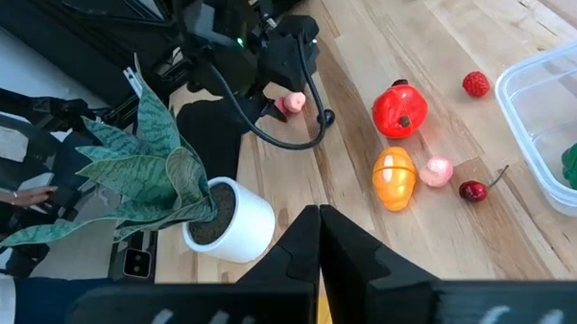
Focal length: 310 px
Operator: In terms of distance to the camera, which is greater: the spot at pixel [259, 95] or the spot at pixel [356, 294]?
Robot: The spot at pixel [259, 95].
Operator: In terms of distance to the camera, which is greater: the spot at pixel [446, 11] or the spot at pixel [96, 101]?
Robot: The spot at pixel [96, 101].
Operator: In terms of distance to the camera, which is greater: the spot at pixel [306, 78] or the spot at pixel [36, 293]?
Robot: The spot at pixel [36, 293].
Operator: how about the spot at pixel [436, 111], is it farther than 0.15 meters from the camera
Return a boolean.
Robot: True
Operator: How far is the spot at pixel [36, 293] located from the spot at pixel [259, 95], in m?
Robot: ~0.510 meters.
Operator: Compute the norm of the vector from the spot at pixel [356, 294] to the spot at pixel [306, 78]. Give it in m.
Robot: ~0.332 meters.
